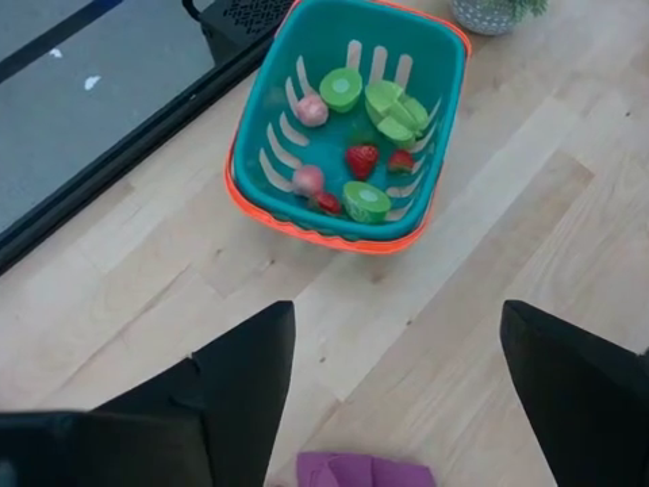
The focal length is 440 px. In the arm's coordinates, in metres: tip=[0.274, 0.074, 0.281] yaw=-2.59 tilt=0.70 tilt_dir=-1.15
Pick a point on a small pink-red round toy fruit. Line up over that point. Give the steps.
Small pink-red round toy fruit: pixel (308, 180)
Where the gripper would land: (340, 380)
Offset right in the image ≈ -0.033 m
Offset up in the image ≈ 0.177 m
Image right, in the arm's axes = (cos(yaw), sin(yaw)) = (cos(-2.59), sin(-2.59)) = (-0.852, -0.524)
Image up, in the arm's axes = (-sin(yaw), cos(yaw)) = (0.524, -0.852)
Move = offset right * image right + offset up * image up = -0.033 * (-0.852, -0.524) + 0.177 * (0.524, -0.852) = (0.121, -0.134) m
New position = tip + move = (0.274, 0.074) + (0.121, -0.134) = (0.395, -0.060) m
Length of the move = sqrt(0.121^2 + (-0.134)^2) = 0.181 m
Already lined up (within 0.02 m)? 0.181 >= 0.02, so no
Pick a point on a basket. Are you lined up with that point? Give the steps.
Basket: pixel (372, 35)
Where the gripper would land: (340, 380)
Offset right in the image ≈ 0.022 m
Offset up in the image ≈ 0.315 m
Image right, in the arm's axes = (cos(yaw), sin(yaw)) = (cos(-2.59), sin(-2.59)) = (-0.852, -0.524)
Image up, in the arm's axes = (-sin(yaw), cos(yaw)) = (0.524, -0.852)
Move = offset right * image right + offset up * image up = 0.022 * (-0.852, -0.524) + 0.315 * (0.524, -0.852) = (0.146, -0.280) m
New position = tip + move = (0.274, 0.074) + (0.146, -0.280) = (0.420, -0.206) m
Length of the move = sqrt(0.146^2 + (-0.280)^2) = 0.316 m
Lined up (within 0.02 m)? 0.316 >= 0.02, so no
